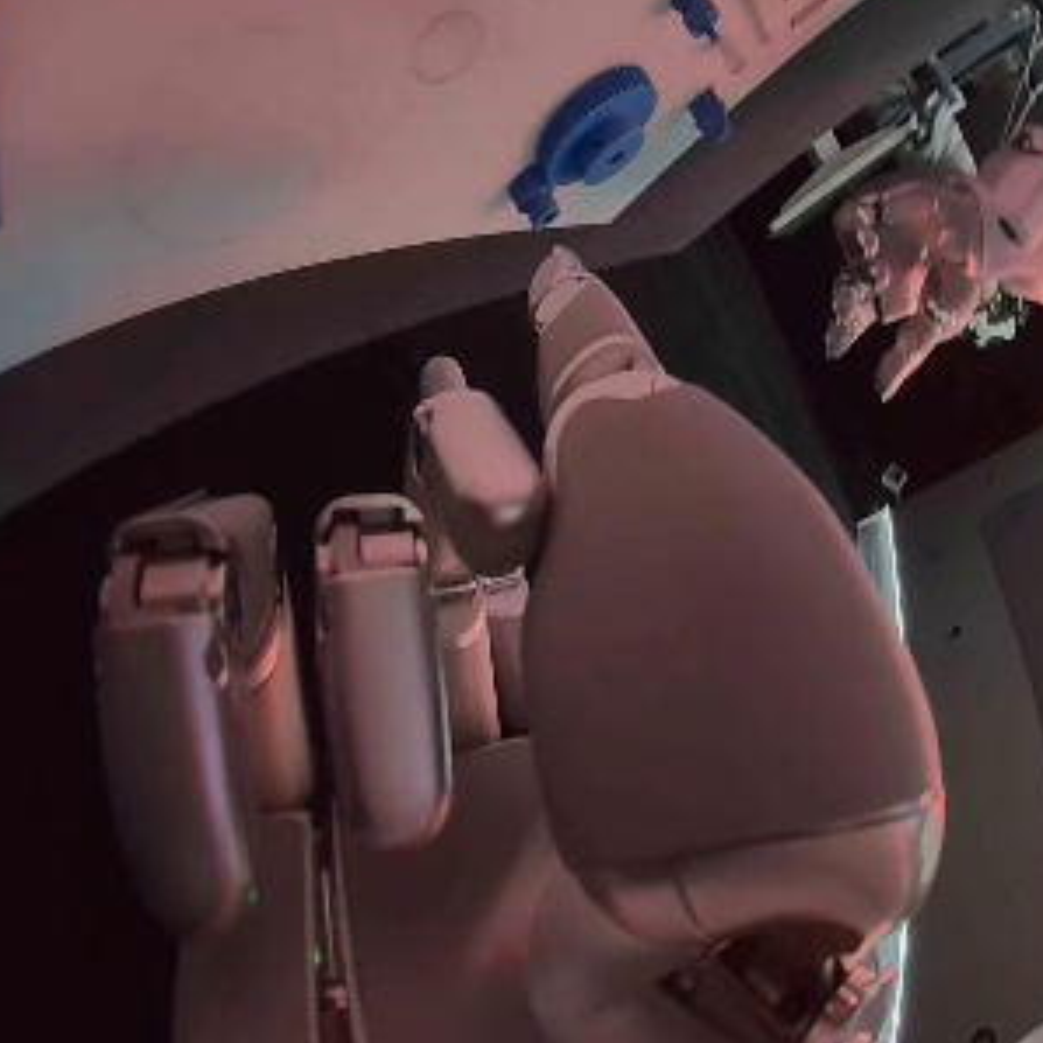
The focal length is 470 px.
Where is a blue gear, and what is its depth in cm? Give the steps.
Pixel: (593, 134)
Endpoints: (547, 180), (649, 78)
Apparent size = sqrt((649 - 547)^2 + (180 - 78)^2) = 144 px
Physical size: about 5.8 cm
Distance from the camera = focal length * physical size / apparent size = 470 * 5.8 / 144 = 18.9 cm
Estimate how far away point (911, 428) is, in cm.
250.2
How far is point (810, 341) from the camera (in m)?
2.659
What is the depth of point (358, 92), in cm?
10.9
